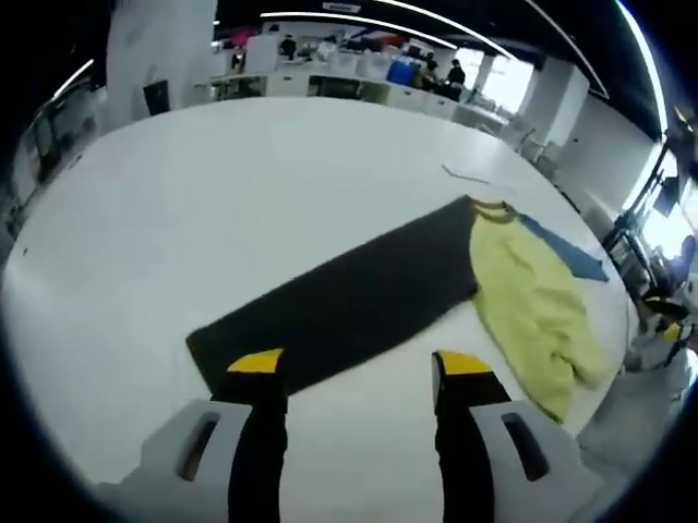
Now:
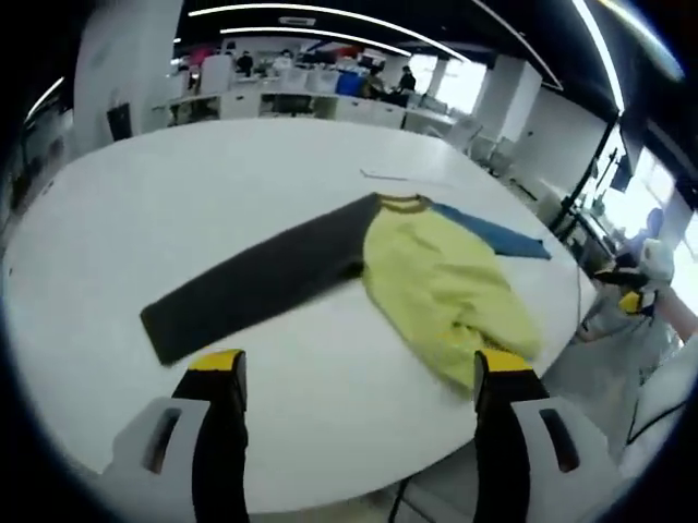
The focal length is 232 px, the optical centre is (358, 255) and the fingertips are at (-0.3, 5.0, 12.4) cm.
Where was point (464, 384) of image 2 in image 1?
[557, 416]
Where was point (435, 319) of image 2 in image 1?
[537, 349]
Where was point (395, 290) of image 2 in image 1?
[503, 314]
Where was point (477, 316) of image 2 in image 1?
[569, 347]
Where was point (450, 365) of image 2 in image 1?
[549, 398]
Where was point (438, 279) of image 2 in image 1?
[537, 304]
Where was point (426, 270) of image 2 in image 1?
[526, 293]
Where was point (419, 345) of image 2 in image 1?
[524, 378]
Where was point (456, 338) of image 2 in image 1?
[554, 370]
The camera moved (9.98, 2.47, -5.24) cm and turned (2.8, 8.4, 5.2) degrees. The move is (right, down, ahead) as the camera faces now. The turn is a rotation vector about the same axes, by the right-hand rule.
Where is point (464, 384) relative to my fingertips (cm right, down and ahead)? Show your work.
Same point in image 1: (557, 416)
Lens distortion: too large to triangulate
Estimated depth ≈ 20.8 cm
Right of the camera ≈ 11.7 cm
Down from the camera ≈ 14.3 cm
From the fingertips = (right, down, depth) - fingertips = (11.7, 14.3, 20.8) - (-0.3, 5.0, 12.4) = (12.0, 9.3, 8.4) cm
If I closed now, would that point be between the fingertips? no
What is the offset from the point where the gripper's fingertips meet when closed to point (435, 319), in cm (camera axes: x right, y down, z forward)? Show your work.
Same point in image 1: (537, 349)
Lens distortion: too large to triangulate
Estimated depth ≈ 26.9 cm
Right of the camera ≈ 9.6 cm
Down from the camera ≈ 8.0 cm
From the fingertips = (right, down, depth) - fingertips = (9.6, 8.0, 26.9) - (-0.3, 5.0, 12.4) = (9.9, 3.0, 14.5) cm
If I closed now, would that point be between the fingertips? no
